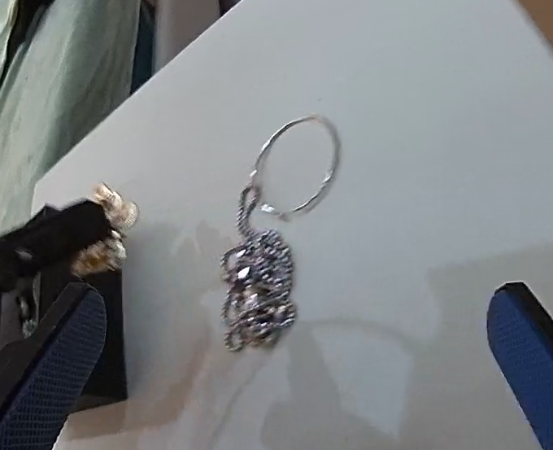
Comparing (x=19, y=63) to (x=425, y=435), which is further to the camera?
(x=19, y=63)

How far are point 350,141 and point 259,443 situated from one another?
0.14 meters

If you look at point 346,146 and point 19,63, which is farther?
point 19,63

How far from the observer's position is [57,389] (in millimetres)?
90

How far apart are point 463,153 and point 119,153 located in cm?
26.7

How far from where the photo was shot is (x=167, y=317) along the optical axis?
0.881 feet

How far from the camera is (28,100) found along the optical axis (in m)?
0.62

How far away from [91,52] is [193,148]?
427 millimetres

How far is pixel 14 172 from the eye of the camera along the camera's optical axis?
21.53 inches

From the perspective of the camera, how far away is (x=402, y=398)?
0.544ft

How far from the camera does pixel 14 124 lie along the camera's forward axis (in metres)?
0.63

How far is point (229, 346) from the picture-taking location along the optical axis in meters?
0.23

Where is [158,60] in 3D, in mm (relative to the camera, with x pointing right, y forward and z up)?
(-191, 759, 259)

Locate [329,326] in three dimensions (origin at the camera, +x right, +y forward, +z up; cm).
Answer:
(2.1, 19.7, -4.1)

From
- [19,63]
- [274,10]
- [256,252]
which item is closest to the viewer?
[256,252]

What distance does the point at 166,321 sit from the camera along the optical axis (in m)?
0.27

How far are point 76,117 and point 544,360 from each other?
580 millimetres

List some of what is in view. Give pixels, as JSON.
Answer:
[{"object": "hoop", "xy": [298, 177]}, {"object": "gold ornament", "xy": [116, 210]}, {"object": "heaped silver chain", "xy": [261, 291]}]
